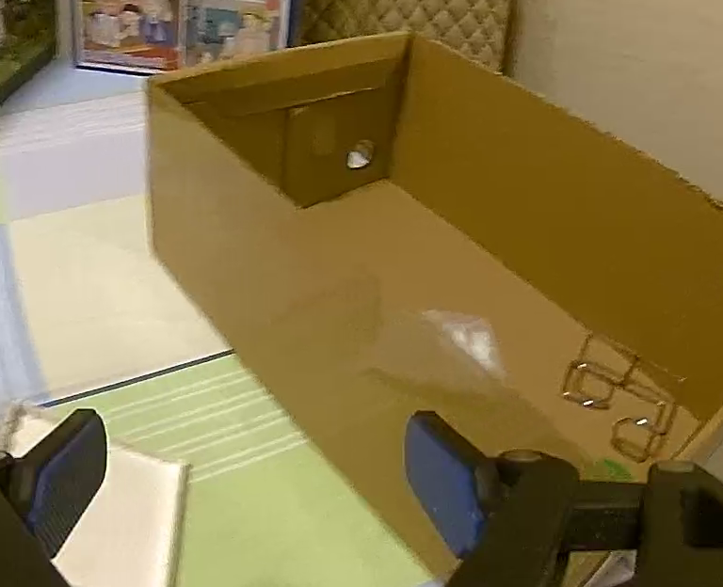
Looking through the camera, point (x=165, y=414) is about 35.9 centimeters away.
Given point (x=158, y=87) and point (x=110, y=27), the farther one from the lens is point (x=110, y=27).
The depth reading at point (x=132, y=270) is 44.1 centimeters.
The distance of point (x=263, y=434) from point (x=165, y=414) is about 5.3 centimeters.
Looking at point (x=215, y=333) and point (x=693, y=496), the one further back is point (x=215, y=333).
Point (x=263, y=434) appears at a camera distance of 36.2 centimeters.
